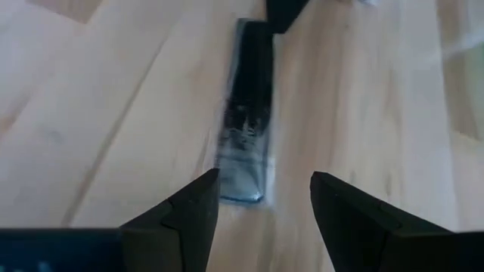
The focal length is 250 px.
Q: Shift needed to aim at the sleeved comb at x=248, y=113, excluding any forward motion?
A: left: 0.3in; up: 0.6in
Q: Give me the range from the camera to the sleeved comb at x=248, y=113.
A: 6.0in
